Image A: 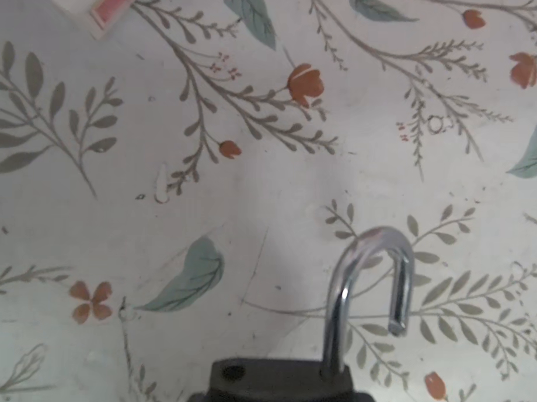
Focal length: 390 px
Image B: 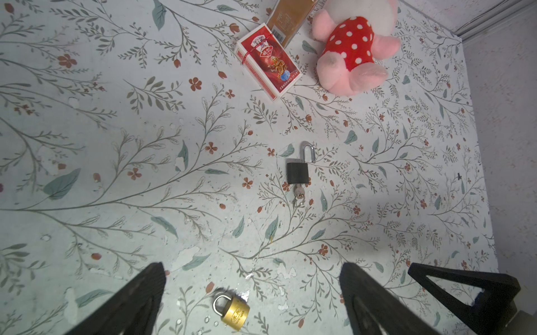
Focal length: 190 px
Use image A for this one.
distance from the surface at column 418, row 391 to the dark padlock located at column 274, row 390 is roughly 7.0cm
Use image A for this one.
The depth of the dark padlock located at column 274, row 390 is 8.5cm.
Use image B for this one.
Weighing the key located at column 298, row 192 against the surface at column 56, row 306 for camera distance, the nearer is the surface at column 56, row 306.
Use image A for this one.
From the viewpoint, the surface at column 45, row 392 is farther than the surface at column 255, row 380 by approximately 2.7cm.
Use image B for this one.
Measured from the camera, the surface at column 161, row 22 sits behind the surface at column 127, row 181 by 3.7cm.
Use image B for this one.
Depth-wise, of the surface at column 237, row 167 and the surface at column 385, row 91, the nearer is the surface at column 237, row 167.
